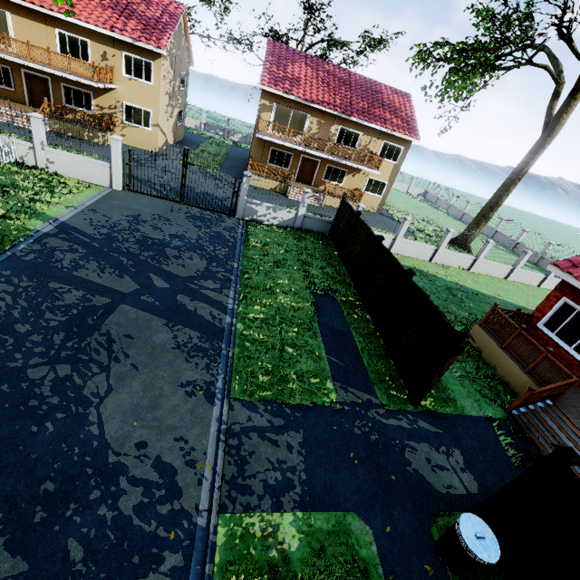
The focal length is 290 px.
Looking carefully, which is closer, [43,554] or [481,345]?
[43,554]

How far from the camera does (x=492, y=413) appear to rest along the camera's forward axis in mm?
8570

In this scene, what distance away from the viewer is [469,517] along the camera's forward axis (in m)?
5.05

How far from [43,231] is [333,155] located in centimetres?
1987

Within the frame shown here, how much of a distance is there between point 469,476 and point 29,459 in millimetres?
8762

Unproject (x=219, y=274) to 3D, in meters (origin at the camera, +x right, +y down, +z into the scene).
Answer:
(-2.69, -0.61, 11.11)

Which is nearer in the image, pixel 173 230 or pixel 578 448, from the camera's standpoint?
pixel 578 448

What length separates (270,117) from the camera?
22703 millimetres

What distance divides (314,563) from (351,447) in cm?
227

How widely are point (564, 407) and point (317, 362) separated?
7.38 m

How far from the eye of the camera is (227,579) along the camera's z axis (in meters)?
4.30

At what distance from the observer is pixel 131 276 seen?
945 cm

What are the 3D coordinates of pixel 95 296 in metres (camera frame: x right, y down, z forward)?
(-5.54, 0.19, 8.27)

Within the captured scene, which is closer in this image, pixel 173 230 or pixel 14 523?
pixel 14 523

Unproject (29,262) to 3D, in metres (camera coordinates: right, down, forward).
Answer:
(-7.80, -0.83, 8.68)

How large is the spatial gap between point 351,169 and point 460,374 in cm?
2065

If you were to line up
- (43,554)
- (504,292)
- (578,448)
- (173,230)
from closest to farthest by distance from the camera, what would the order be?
(43,554)
(578,448)
(173,230)
(504,292)

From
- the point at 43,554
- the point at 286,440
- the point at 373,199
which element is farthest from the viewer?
the point at 373,199

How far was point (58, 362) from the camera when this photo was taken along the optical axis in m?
6.34

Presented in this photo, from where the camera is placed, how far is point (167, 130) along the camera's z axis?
2484 cm

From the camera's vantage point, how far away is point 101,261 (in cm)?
969

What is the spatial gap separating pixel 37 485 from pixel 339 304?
31.3 feet

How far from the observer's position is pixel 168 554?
14.3ft
